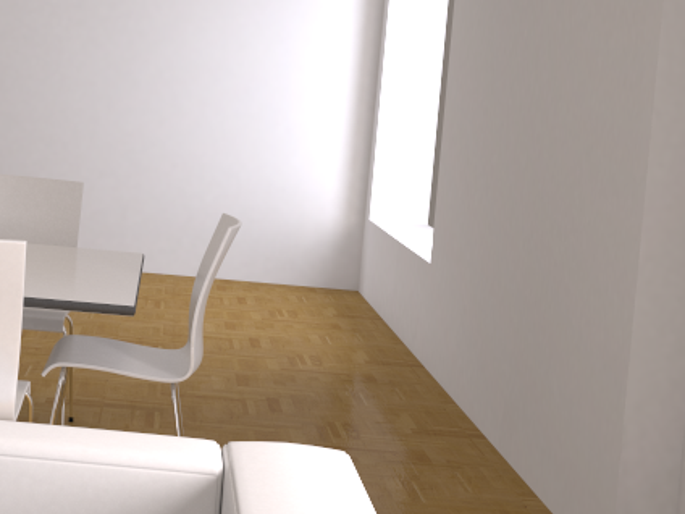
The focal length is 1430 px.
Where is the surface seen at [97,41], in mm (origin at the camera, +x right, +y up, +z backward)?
(-1687, 1484, -9721)

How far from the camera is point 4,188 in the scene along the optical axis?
5.48 meters

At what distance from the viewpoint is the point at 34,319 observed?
5051 mm

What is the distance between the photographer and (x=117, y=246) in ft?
32.5

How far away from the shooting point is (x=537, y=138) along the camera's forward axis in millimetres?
5600

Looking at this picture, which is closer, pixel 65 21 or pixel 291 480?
pixel 291 480

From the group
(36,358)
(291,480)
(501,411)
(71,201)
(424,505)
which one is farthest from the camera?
(36,358)

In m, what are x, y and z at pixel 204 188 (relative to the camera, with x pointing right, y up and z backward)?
(-0.96, 0.47, -9.93)

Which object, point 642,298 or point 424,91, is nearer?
point 642,298

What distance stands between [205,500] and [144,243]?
8100 millimetres

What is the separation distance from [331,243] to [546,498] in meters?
5.07

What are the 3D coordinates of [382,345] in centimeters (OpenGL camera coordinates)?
(21, -48, -805)

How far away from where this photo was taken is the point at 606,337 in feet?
15.1

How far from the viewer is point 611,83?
4719mm

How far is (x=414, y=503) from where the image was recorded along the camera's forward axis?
501 centimetres

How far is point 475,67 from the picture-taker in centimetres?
680

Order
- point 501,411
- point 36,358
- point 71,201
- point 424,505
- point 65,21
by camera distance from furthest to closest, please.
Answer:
point 65,21, point 36,358, point 501,411, point 71,201, point 424,505

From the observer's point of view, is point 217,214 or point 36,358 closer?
point 36,358

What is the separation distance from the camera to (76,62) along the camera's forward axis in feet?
31.9

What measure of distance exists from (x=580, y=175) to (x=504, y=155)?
3.69 feet

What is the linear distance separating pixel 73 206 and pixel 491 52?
2.11 meters

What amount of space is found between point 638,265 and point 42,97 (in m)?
6.21

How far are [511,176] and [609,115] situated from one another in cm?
127
